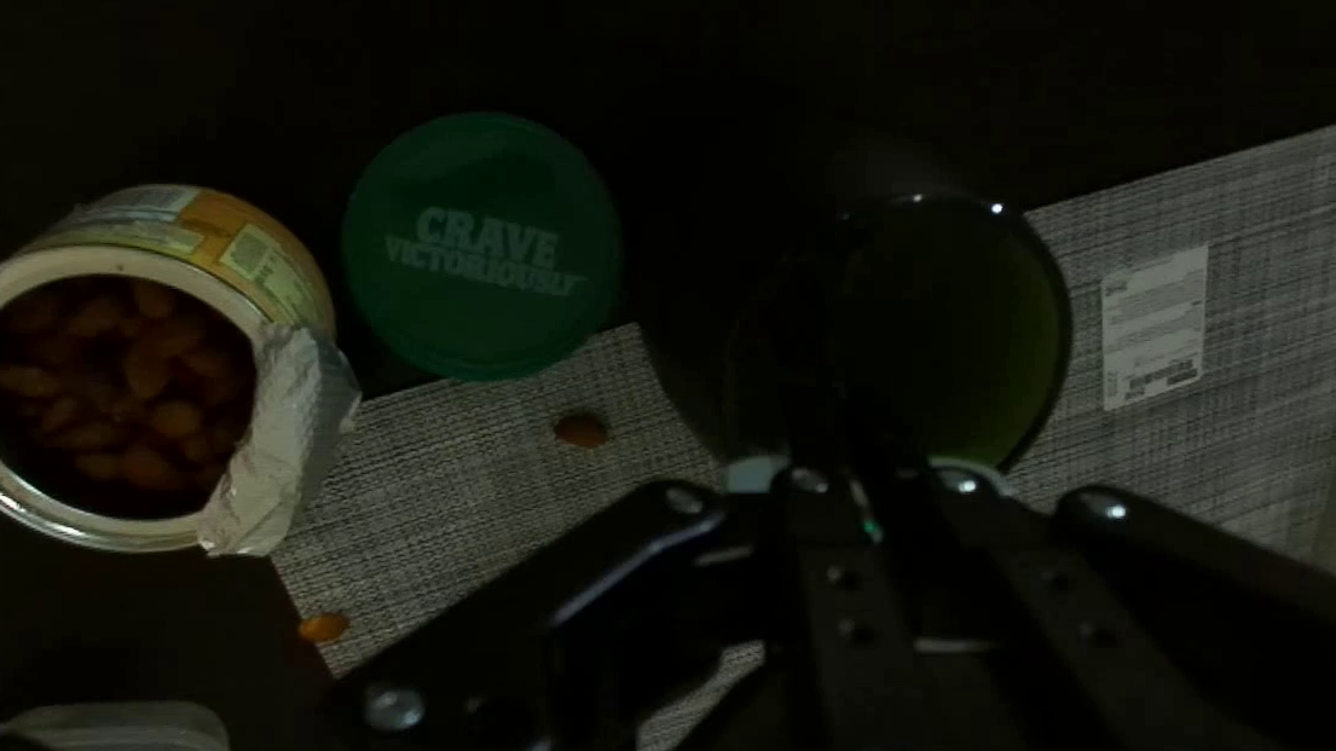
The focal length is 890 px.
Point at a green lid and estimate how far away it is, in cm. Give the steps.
Position in the image: (480, 246)
Opposite edges: (341, 246), (622, 246)
Size in pixels = 622 - 341 = 281 px
True size ≈ 8.5 cm
Distance = focal length · true size / size in pixels = 890 · 8.5 / 281 = 26.9 cm
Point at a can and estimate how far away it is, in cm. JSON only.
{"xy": [110, 397], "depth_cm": 24.0}
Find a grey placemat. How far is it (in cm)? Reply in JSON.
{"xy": [1242, 276], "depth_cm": 34.9}
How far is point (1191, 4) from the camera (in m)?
0.299
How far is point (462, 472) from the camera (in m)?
0.312
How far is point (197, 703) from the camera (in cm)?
32.8
